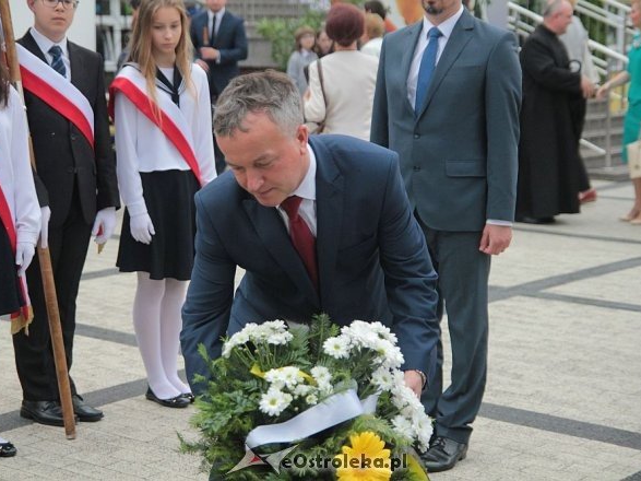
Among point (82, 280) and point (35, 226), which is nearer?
point (35, 226)

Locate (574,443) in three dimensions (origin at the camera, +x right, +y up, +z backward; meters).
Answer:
(1.10, -0.87, -5.33)

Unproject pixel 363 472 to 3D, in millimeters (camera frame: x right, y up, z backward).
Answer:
(94, -515, -2739)

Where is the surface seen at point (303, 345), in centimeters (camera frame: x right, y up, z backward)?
(-4, -25, -297)

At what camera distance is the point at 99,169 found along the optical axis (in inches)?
221

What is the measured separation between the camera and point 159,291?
6.00m

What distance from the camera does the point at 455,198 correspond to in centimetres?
495

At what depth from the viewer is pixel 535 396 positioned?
6056 mm

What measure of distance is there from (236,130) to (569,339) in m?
4.70

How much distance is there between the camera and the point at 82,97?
5.48 m

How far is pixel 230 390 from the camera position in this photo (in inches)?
115

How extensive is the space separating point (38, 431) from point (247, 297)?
90.7 inches

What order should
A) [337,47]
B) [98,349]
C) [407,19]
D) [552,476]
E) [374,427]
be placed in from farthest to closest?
[407,19] → [337,47] → [98,349] → [552,476] → [374,427]

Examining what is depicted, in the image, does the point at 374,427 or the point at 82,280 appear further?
the point at 82,280

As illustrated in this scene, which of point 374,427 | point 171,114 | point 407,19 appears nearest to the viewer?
point 374,427

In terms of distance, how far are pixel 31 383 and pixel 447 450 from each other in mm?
1928

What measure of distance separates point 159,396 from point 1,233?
1.28 metres

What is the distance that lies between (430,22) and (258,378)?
2486mm

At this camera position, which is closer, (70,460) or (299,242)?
(299,242)

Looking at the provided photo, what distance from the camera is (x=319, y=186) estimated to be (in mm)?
3262

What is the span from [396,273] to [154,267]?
2603 mm

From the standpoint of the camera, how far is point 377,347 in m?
2.94

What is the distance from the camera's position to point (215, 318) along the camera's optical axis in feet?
11.1
